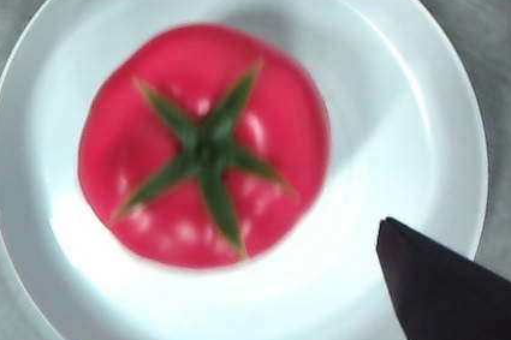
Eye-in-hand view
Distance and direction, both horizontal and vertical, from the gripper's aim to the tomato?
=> Right 0.7 cm / up 0.1 cm.
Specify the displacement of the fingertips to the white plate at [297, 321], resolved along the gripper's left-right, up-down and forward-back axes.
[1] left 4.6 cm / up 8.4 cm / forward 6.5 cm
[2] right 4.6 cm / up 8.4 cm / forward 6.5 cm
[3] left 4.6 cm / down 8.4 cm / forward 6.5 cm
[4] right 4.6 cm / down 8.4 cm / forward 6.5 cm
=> [4] right 4.6 cm / down 8.4 cm / forward 6.5 cm
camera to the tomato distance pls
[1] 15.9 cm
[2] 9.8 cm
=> [1] 15.9 cm
